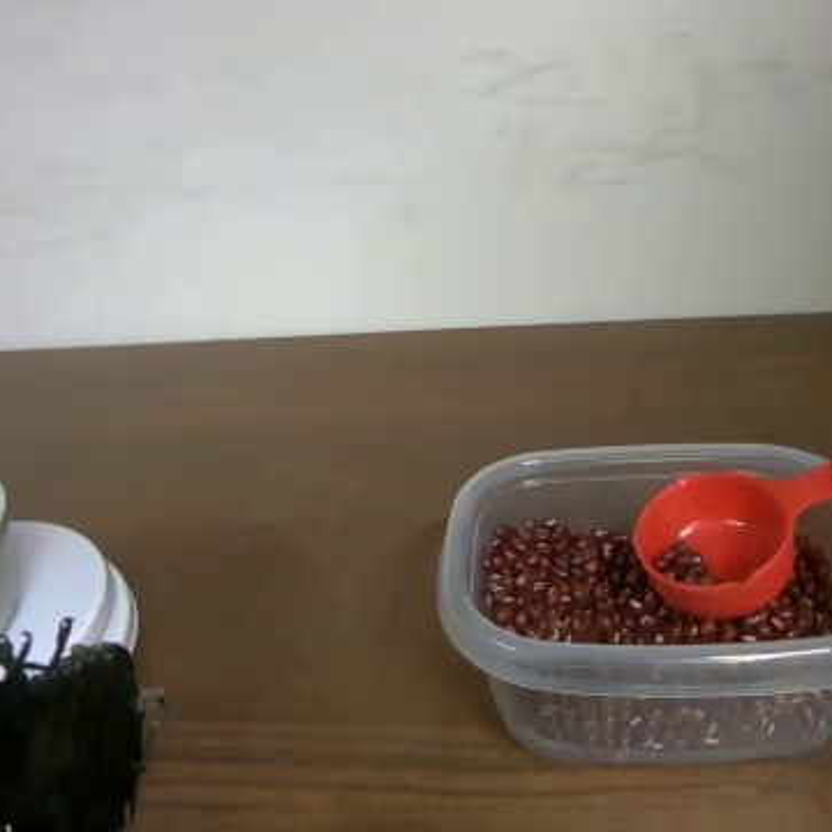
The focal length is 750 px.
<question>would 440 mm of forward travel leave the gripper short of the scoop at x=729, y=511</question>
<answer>No.</answer>
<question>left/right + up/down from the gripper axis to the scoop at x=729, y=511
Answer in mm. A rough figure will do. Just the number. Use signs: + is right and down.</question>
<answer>(87, 89)</answer>
